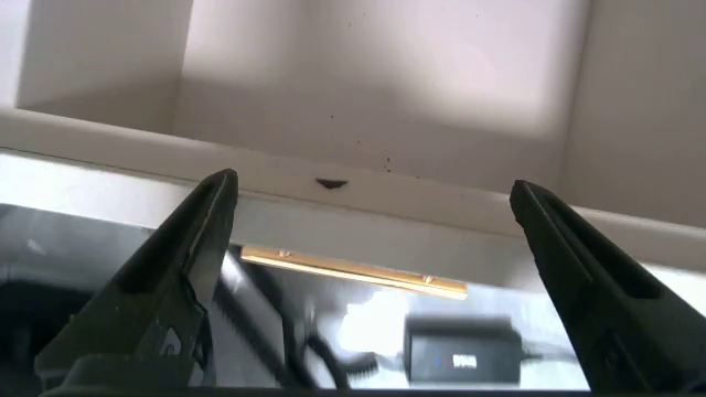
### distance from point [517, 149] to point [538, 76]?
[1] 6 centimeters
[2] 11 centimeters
[1] 6 centimeters

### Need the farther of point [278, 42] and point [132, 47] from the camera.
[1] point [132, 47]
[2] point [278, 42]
[2] point [278, 42]

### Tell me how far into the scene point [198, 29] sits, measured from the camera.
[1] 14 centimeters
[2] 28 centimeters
[2] 28 centimeters

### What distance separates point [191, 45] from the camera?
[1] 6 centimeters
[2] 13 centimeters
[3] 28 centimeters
[3] 28 centimeters

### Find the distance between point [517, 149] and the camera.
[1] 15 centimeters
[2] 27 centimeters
[2] 27 centimeters

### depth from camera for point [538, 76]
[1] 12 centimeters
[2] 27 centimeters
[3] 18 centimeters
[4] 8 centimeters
[2] 27 centimeters

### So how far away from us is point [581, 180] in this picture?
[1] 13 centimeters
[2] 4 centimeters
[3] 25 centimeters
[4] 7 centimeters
[3] 25 centimeters

